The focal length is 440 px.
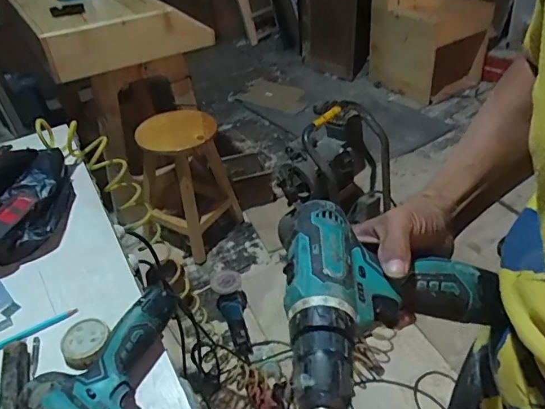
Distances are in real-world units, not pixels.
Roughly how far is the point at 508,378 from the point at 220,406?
107.2 centimetres

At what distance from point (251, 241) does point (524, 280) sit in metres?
1.539

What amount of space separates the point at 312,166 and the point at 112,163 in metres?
0.654

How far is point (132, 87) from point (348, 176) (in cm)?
88.0

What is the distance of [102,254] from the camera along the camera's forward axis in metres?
0.720

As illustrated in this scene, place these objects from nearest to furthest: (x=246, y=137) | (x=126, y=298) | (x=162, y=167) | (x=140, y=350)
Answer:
(x=140, y=350) → (x=126, y=298) → (x=162, y=167) → (x=246, y=137)

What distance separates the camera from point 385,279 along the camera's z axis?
1.134 ft

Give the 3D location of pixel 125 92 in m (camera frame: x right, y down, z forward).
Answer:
(-0.581, -0.442, 1.735)

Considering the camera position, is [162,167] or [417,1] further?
[417,1]

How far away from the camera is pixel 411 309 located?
356mm

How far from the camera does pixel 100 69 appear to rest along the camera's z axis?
1.469 m

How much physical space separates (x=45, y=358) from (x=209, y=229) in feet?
4.148

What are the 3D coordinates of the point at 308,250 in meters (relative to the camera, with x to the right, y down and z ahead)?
(0.028, 0.035, 0.336)

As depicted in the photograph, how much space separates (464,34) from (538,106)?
8.647ft

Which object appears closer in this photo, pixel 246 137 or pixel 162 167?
pixel 162 167

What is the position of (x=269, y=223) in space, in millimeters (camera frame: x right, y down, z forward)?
(-14, 83, 1962)

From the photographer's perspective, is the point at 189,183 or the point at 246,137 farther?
the point at 246,137

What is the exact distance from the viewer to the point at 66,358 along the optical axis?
0.540m

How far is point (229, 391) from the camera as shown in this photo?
4.251 feet

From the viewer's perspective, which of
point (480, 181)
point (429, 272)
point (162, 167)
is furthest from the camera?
point (162, 167)

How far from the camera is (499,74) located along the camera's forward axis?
258.1 centimetres

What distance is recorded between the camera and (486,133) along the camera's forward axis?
424 mm

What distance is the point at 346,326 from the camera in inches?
11.39
